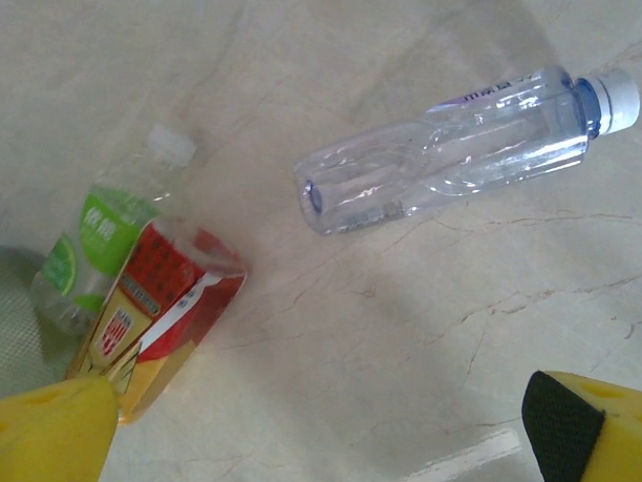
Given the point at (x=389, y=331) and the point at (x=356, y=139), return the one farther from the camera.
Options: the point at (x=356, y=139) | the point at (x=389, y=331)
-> the point at (x=389, y=331)
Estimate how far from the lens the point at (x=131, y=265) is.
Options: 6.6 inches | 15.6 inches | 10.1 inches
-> 10.1 inches
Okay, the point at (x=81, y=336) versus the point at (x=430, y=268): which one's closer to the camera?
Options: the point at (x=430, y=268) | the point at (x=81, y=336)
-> the point at (x=430, y=268)
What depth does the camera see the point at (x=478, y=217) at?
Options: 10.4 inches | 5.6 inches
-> 10.4 inches
